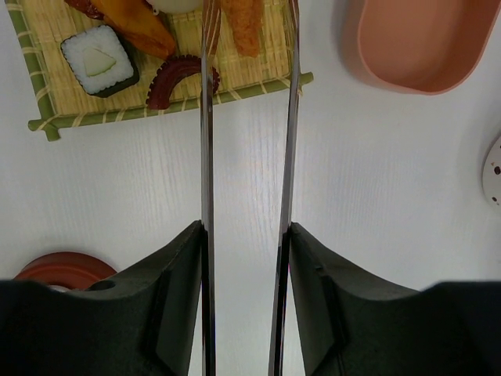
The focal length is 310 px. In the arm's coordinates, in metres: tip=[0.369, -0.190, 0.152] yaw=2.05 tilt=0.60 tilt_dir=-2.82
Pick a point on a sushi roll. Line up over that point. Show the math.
Sushi roll: pixel (99, 62)
Where the gripper would land: (233, 170)
Offset right in the picture ≈ -0.099 m
Offset up in the picture ≈ 0.087 m
Picture right, in the arm's axes = (cos(yaw), sin(yaw)) = (cos(2.05), sin(2.05)) = (-0.461, 0.887)
Picture up, in the arm's axes = (-sin(yaw), cos(yaw)) = (-0.887, -0.461)
Move = offset right × picture right + offset up × picture up = -0.099 × (-0.461, 0.887) + 0.087 × (-0.887, -0.461) = (-0.032, -0.128) m
New position = tip + move = (0.369, -0.190) + (-0.032, -0.128) = (0.337, -0.318) m
Distance to move = √((-0.032)² + (-0.128)²) = 0.132 m
Lined up to begin with (within 0.02 m)? 0.132 ≥ 0.02, so no
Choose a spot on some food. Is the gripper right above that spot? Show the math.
Food: pixel (178, 68)
Where the gripper would land: (233, 170)
Offset right in the picture ≈ -0.044 m
Offset up in the picture ≈ 0.085 m
Picture right, in the arm's axes = (cos(yaw), sin(yaw)) = (cos(2.05), sin(2.05)) = (-0.461, 0.887)
Picture up, in the arm's axes = (-sin(yaw), cos(yaw)) = (-0.887, -0.461)
Move = offset right × picture right + offset up × picture up = -0.044 × (-0.461, 0.887) + 0.085 × (-0.887, -0.461) = (-0.055, -0.078) m
New position = tip + move = (0.369, -0.190) + (-0.055, -0.078) = (0.314, -0.268) m
Distance to move = √((-0.055)² + (-0.078)²) = 0.095 m
Lined up (within 0.02 m)? 0.095 ≥ 0.02, so no
